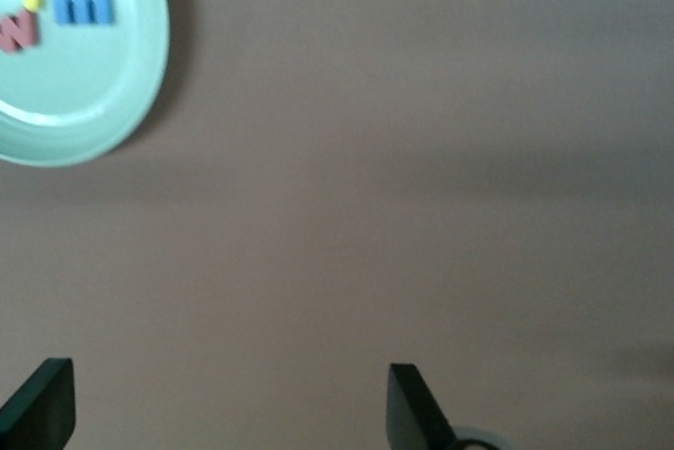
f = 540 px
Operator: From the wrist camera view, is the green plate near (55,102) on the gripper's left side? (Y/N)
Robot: Y.
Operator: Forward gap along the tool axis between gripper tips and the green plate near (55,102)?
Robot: 0.220m along the approach axis.
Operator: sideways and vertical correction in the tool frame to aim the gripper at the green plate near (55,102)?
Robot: Move 0.138m left and 0.103m up.
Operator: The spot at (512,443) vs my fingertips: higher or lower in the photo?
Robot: In the photo, the spot at (512,443) appears lower than the fingertips.
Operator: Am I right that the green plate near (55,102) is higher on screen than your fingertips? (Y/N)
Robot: Y.
